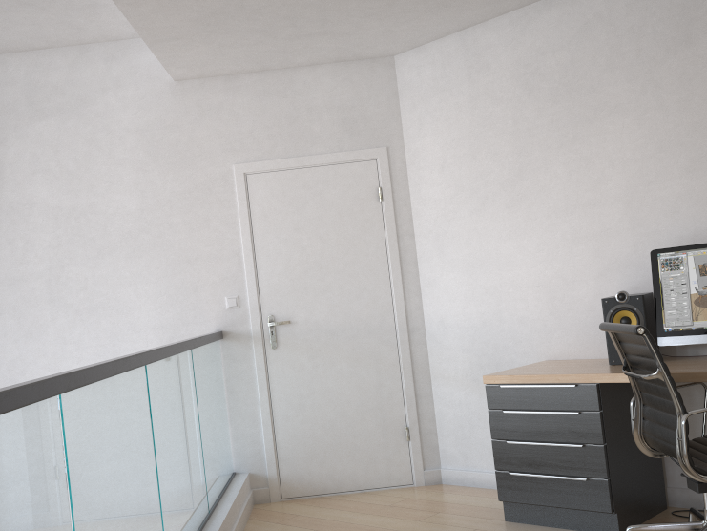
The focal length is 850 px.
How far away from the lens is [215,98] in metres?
5.35

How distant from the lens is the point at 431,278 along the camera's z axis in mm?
5258

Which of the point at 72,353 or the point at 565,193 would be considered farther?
the point at 72,353

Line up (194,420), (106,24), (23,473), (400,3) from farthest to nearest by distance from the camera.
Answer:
(106,24) > (400,3) > (194,420) > (23,473)

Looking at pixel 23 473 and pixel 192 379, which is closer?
pixel 23 473

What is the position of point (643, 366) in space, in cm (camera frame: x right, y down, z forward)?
(117, 41, 344)

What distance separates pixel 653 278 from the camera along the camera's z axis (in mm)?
4100

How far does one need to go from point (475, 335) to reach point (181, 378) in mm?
1890

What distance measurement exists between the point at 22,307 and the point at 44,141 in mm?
1060

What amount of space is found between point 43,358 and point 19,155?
1296 millimetres

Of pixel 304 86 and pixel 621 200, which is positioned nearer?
pixel 621 200

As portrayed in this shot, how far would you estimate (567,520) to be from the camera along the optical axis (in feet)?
13.3

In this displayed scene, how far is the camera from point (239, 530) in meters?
4.51

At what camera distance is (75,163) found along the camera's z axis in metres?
5.32

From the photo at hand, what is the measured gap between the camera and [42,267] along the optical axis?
5.29 meters

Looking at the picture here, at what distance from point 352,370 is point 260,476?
876mm

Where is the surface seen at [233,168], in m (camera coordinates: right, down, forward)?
(-0.76, -0.61, 5.33)

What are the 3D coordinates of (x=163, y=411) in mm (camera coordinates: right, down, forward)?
(-791, 606, 3492)

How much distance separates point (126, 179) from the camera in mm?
5322

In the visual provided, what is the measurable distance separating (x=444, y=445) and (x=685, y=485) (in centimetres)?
150

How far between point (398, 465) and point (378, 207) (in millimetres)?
1618

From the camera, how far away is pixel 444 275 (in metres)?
5.19

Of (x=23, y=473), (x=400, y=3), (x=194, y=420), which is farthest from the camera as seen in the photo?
(x=400, y=3)
